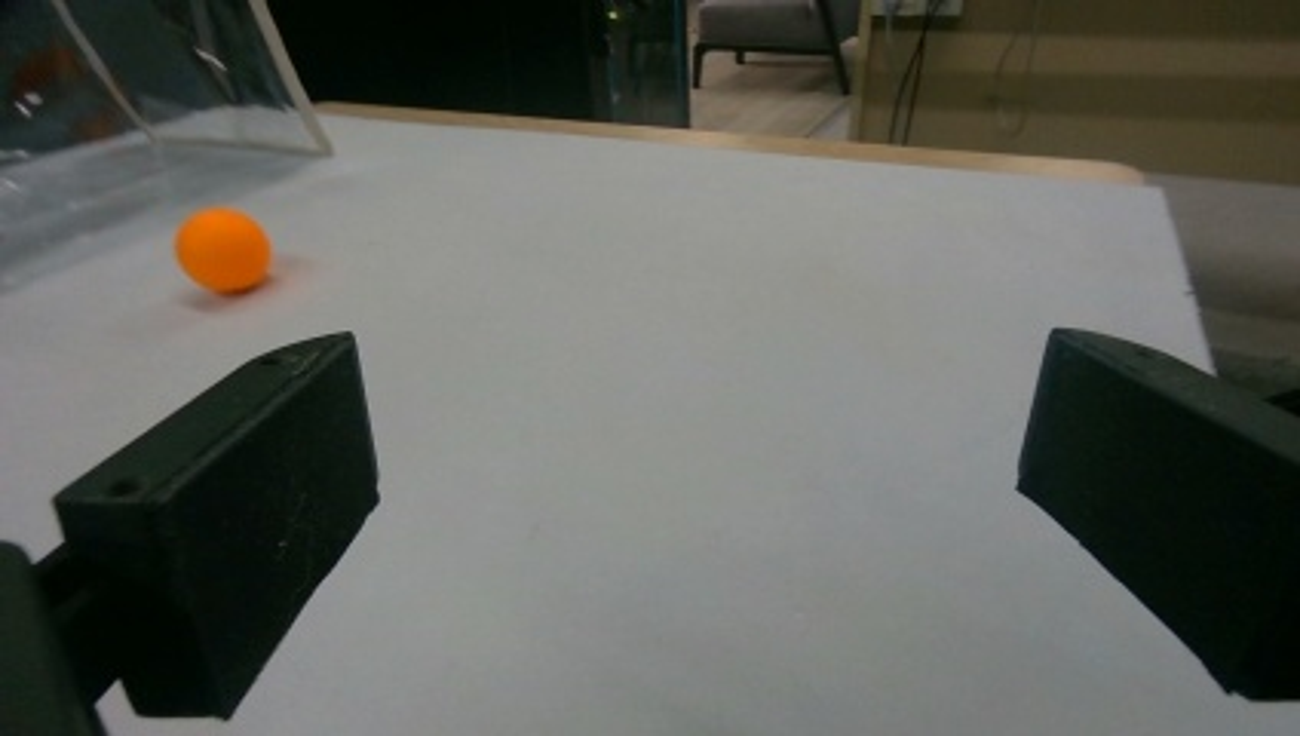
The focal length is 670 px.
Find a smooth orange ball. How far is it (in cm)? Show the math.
Location: (222, 243)
Edge pixels: (223, 210), (223, 292)
Span in the image = 292 − 210 = 82 px
Physical span ≈ 4.0 cm
Distance = focal length × physical span ÷ span in the image = 670 × 4.0 ÷ 82 = 32.7 cm
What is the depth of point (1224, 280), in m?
1.23
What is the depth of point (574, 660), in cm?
15.7
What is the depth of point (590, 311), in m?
0.29
